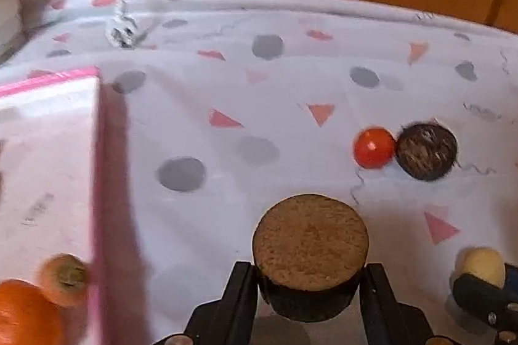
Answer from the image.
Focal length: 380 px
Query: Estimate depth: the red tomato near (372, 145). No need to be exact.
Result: 10 inches, roughly.
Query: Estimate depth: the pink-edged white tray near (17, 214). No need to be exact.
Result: 7 inches, roughly.
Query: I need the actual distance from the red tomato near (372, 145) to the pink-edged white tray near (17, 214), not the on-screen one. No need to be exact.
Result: About 9 inches, straight-line.
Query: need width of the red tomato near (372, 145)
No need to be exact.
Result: Roughly 1 inch.
